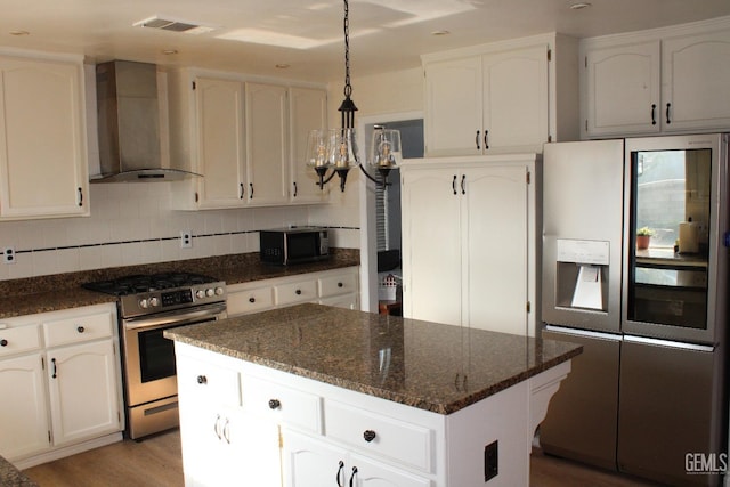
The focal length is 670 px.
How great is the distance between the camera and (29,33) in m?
3.49

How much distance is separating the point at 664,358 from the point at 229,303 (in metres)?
2.73

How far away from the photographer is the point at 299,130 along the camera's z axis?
5324 mm

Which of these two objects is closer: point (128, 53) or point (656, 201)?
point (656, 201)

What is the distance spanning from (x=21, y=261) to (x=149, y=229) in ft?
2.97

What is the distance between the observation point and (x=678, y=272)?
324 cm

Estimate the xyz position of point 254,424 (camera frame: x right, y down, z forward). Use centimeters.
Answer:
(-44, 72, 268)

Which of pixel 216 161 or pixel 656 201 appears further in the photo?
pixel 216 161

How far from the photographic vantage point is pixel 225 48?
4.02 m

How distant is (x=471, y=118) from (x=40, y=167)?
8.56 feet

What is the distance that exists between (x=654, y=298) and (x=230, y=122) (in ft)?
10.1

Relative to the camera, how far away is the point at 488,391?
81.9 inches

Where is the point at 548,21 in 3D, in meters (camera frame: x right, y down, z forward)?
(0.95, -1.16, 3.49)

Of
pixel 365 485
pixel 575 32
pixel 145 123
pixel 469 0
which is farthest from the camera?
pixel 145 123

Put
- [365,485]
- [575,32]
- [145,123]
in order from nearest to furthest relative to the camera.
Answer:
[365,485], [575,32], [145,123]

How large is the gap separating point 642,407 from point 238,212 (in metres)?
3.32

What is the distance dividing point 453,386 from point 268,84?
140 inches

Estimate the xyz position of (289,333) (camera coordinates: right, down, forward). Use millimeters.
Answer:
(-326, 387, 2881)

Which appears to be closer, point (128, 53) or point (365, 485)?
point (365, 485)

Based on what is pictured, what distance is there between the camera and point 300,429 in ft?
8.10

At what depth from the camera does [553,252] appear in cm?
363

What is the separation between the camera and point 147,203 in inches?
189

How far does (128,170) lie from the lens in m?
4.31
